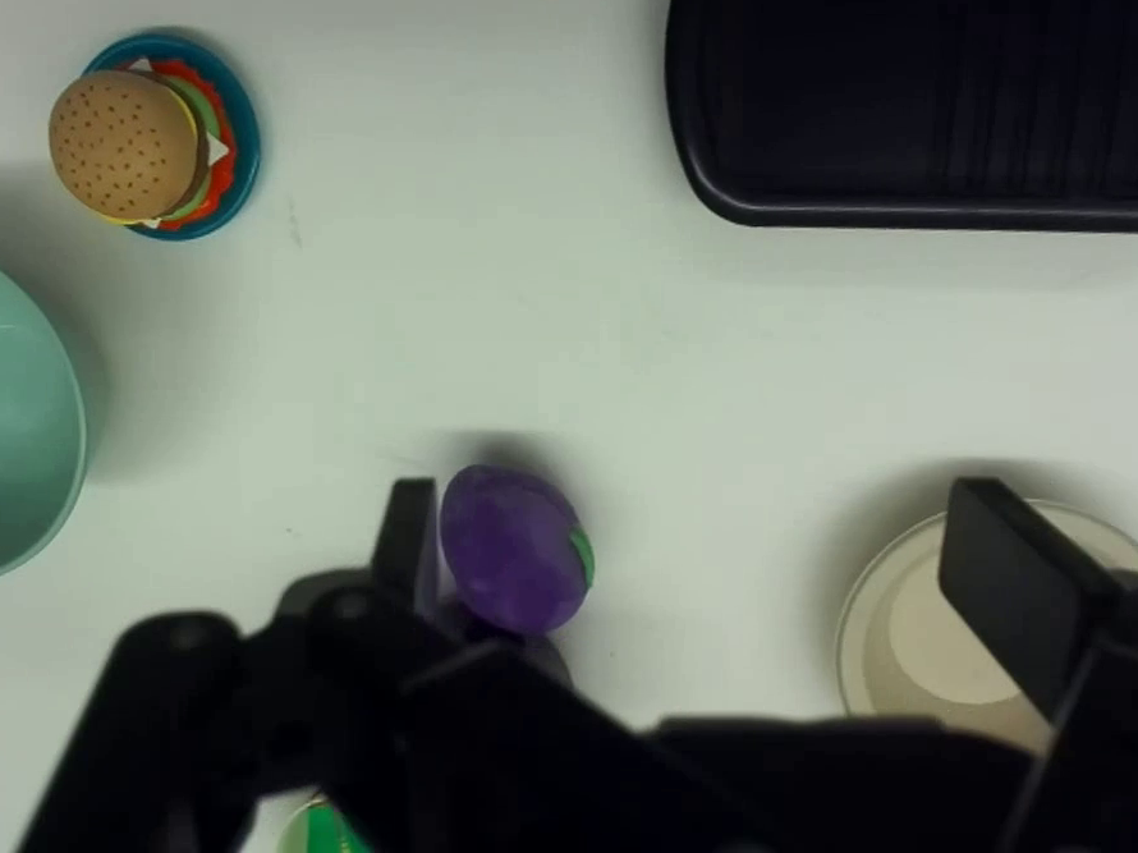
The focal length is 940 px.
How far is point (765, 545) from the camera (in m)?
0.49
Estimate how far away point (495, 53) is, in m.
0.45
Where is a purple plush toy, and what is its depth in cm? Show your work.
Pixel: (517, 550)
Edge pixels: (486, 465), (546, 631)
Size in pixels = sqrt((546 - 486)^2 + (631 - 465)^2) = 177 px
Real size: about 8.4 cm
Depth = focal length * real size / size in pixels = 940 * 8.4 / 177 = 44.6 cm
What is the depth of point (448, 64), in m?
0.46
